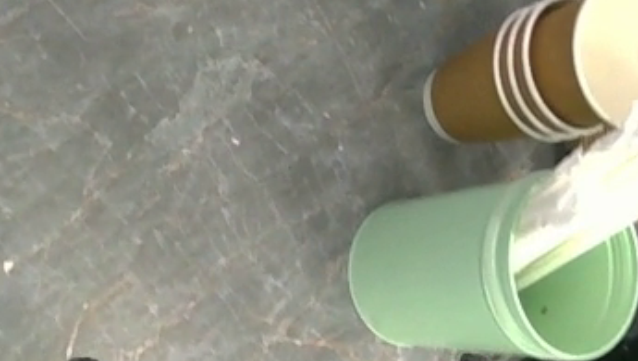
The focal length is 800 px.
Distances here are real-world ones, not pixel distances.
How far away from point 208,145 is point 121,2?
0.328 feet

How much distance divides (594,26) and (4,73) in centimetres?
33.9

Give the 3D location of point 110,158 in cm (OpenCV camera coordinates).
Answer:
(-12.5, -1.2, 47.6)

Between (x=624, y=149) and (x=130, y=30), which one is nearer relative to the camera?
(x=624, y=149)

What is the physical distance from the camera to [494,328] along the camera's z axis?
17.34 inches

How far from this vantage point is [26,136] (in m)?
0.453

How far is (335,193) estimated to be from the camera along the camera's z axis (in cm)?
55.5

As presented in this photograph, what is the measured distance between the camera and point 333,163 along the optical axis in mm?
557

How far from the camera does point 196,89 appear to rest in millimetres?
511

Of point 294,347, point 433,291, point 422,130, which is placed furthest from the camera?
point 422,130

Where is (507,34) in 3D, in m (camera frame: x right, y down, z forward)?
(0.117, -0.090, 0.517)

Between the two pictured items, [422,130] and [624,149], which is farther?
[422,130]

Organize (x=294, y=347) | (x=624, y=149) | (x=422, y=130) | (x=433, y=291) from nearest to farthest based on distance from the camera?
(x=624, y=149), (x=433, y=291), (x=294, y=347), (x=422, y=130)

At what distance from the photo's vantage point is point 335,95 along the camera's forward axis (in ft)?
1.853

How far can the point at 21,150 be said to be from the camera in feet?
1.479

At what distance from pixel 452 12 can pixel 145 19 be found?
0.804 feet

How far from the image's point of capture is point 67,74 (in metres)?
0.470

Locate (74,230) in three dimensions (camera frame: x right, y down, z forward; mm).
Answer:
(-143, 29, 460)

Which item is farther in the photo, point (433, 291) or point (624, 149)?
point (433, 291)

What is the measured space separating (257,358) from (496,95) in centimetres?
22.8

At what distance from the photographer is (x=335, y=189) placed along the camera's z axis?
0.555 meters

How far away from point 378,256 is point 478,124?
117 millimetres

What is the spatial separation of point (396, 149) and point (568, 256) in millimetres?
159
